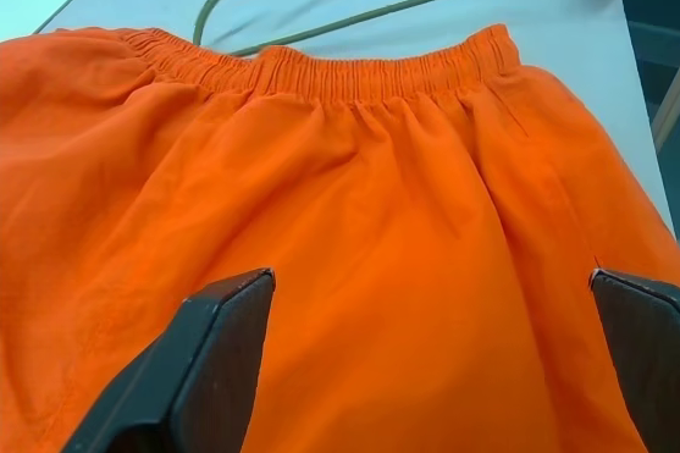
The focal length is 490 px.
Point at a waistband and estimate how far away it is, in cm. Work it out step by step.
Position in the image: (281, 70)
Edges: (153, 66), (519, 61)
Size in pixels = sqrt((519 - 153)^2 + (66 - 61)^2) = 366 px
Physical size ≈ 18.4 cm
Depth = focal length * physical size / size in pixels = 490 * 18.4 / 366 = 24.6 cm
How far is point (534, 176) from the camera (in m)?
0.19
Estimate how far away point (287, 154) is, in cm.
20.8
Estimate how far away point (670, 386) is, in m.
0.08
